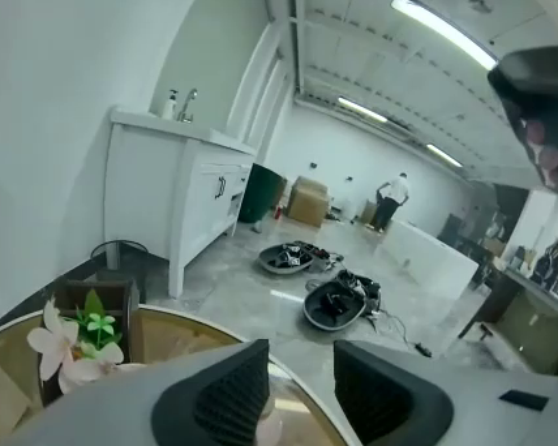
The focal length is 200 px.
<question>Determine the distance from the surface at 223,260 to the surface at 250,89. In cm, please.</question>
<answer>Somewhere around 213.8 cm.</answer>
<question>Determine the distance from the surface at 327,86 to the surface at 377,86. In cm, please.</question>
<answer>Somewhere around 106.2 cm.</answer>
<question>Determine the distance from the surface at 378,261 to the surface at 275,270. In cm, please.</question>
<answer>Somewhere around 177.7 cm.</answer>
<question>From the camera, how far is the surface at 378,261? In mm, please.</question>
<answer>2452 mm from the camera.</answer>
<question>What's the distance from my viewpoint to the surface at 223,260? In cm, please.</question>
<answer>140.9 cm.</answer>
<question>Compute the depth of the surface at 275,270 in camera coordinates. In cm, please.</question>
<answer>Its depth is about 136.8 cm.</answer>
